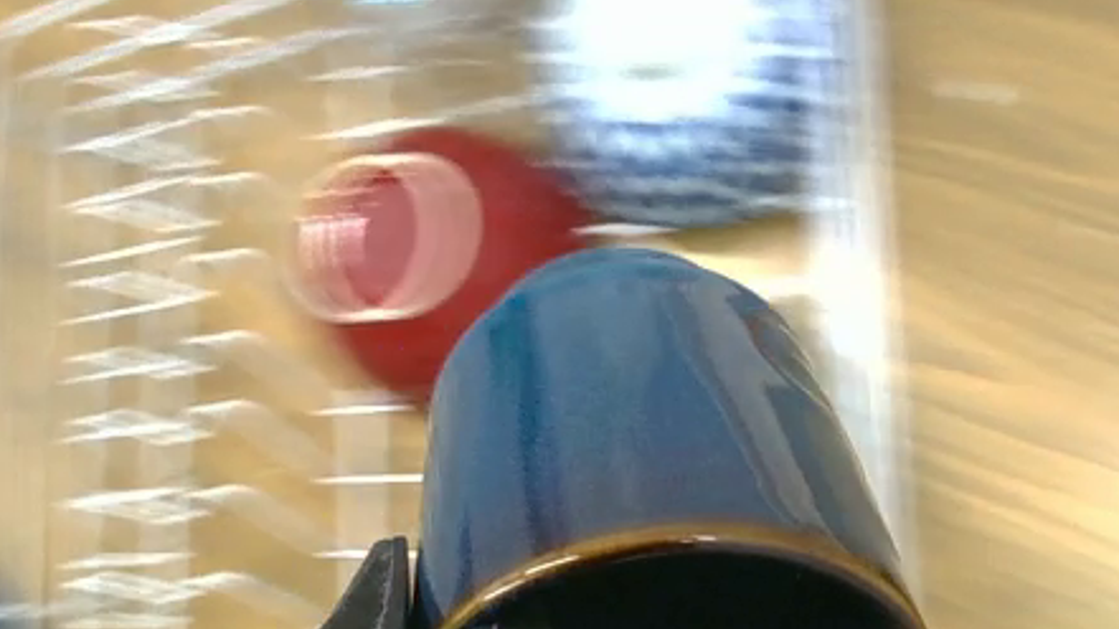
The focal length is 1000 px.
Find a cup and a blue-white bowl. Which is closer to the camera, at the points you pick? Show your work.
Cup: pixel (645, 483), depth ~ 11.4 cm
Blue-white bowl: pixel (683, 36), depth ~ 31.1 cm
Compare the depths: 11.4 < 31.1
Closer: cup
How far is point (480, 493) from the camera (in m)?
0.125
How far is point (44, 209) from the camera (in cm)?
54.9
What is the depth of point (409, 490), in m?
0.428
